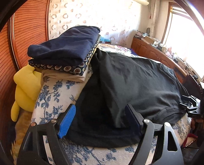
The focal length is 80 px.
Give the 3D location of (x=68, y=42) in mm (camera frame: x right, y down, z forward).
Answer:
(-84, -113, 174)

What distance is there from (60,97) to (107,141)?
127 millimetres

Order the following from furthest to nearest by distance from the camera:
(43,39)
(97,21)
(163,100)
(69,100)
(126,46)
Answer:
(126,46) → (97,21) → (43,39) → (163,100) → (69,100)

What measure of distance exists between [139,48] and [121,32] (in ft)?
2.113

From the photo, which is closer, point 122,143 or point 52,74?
point 122,143

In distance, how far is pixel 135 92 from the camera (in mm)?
184

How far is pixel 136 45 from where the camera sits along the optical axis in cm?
179.6

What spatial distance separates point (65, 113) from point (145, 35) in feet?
7.461

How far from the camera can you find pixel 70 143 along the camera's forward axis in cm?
9.6

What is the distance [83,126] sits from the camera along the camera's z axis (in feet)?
0.384

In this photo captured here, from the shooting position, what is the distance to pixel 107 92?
0.152 m

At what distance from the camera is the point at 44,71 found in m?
0.177

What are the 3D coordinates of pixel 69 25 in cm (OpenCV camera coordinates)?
(-74.9, -145.8, 139.5)

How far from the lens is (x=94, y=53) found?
26.1cm

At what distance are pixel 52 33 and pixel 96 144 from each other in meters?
2.295

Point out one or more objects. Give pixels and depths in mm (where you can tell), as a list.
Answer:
- ribbed wooden panel (25, 31)
- blue-flowered bed cover (53, 93): 157 mm
- black garment (134, 82): 210 mm
- yellow plush (25, 86)

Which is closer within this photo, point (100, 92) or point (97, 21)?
point (100, 92)

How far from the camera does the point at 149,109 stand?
15.2 centimetres
